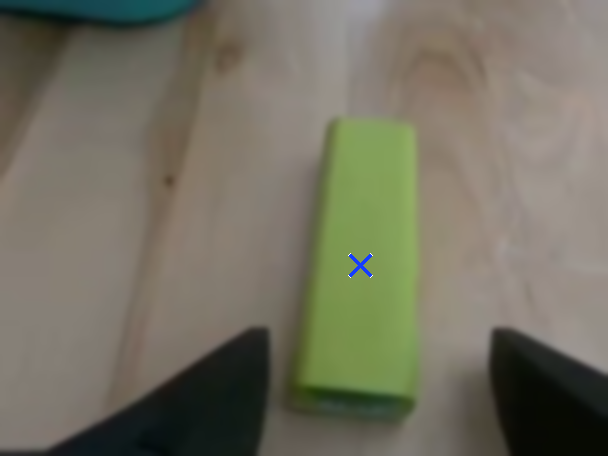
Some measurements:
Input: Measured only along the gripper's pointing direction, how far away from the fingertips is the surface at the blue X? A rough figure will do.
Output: 0.01 m
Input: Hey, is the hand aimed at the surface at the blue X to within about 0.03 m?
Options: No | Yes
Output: Yes
